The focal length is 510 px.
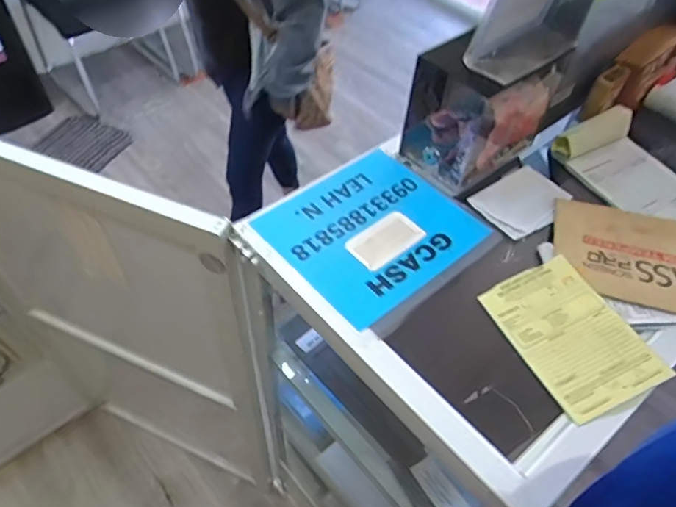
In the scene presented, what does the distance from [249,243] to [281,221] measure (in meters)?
0.05

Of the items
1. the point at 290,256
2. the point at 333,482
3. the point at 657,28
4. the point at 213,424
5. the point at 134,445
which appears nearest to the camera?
the point at 290,256

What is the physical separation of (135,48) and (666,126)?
232.9 cm

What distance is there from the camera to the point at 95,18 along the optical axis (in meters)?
1.75

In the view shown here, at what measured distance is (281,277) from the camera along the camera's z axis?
0.53 metres

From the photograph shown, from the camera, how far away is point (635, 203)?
0.68 meters

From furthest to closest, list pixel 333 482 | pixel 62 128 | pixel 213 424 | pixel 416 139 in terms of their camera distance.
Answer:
1. pixel 62 128
2. pixel 213 424
3. pixel 333 482
4. pixel 416 139

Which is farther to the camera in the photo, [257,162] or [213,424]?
[257,162]

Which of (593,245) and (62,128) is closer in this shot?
(593,245)

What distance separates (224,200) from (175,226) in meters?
1.40

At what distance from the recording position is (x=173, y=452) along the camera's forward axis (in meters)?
1.38

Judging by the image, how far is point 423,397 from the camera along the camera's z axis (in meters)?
0.45

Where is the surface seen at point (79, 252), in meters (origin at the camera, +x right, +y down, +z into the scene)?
(-0.386, -0.001, 0.739)

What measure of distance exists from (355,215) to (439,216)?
9.8cm

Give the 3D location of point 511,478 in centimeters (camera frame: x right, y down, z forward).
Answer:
(14.1, 18.4, 41.4)

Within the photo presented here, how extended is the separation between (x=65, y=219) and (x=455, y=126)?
524 mm

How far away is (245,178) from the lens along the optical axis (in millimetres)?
1450

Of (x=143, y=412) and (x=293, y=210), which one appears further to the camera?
(x=143, y=412)

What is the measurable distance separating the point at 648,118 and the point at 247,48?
2.782 ft

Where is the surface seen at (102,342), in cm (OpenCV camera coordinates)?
(-47.7, 17.9, 99.3)

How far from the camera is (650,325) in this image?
1.695ft

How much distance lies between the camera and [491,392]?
27.45 inches

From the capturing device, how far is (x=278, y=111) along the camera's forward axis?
4.217 feet
